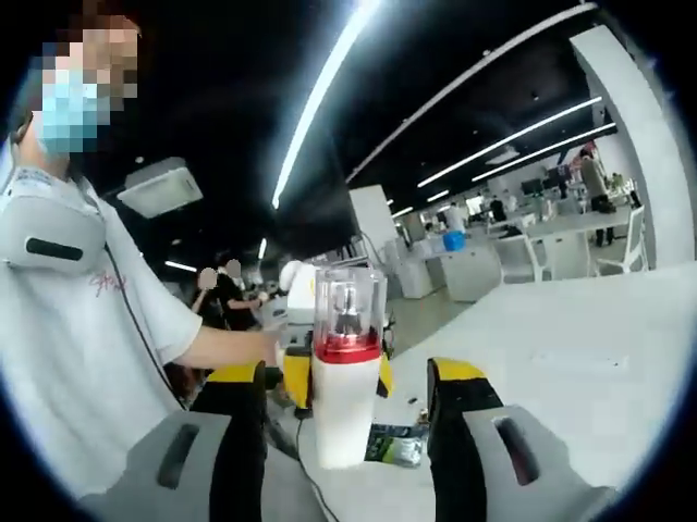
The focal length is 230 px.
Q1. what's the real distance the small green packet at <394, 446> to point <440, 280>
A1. As the crow flies, the small green packet at <394, 446> to point <440, 280> is 3.63 metres.

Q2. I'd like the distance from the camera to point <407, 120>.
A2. The distance from the camera to point <407, 120> is 2.68 metres.

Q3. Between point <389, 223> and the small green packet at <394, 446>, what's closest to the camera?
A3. Point <389, 223> and the small green packet at <394, 446> differ in depth, and the closer of them is the small green packet at <394, 446>.

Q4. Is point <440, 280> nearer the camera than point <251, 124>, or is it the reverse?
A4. Weighing point <440, 280> against point <251, 124> for camera distance, the nearer is point <251, 124>.

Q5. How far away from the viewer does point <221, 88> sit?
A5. Point <221, 88> has a depth from the camera of 1.37 metres.

